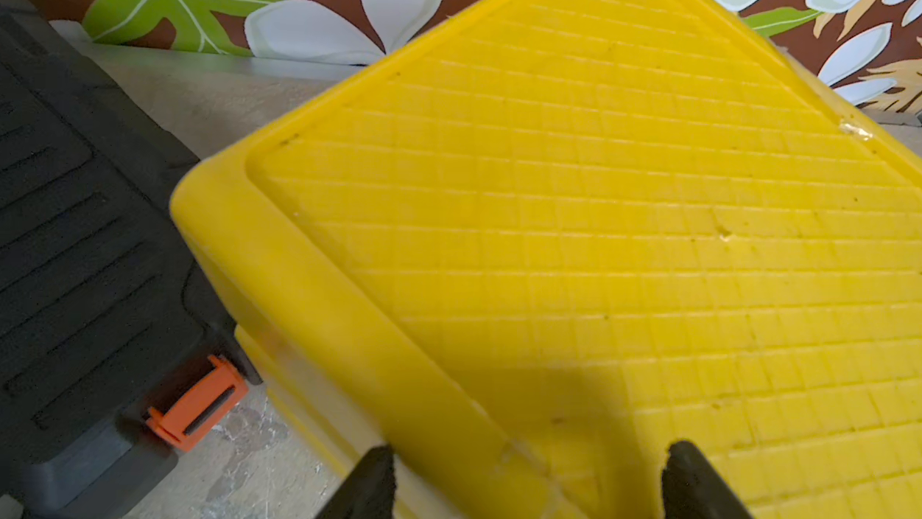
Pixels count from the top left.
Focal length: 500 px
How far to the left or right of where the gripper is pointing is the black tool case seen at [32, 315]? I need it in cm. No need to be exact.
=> 21 cm to the left.
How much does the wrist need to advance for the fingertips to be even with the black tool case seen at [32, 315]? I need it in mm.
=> About 97 mm.
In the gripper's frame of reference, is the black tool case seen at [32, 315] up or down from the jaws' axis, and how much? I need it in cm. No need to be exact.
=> 5 cm down.
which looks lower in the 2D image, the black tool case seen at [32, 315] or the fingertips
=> The fingertips.
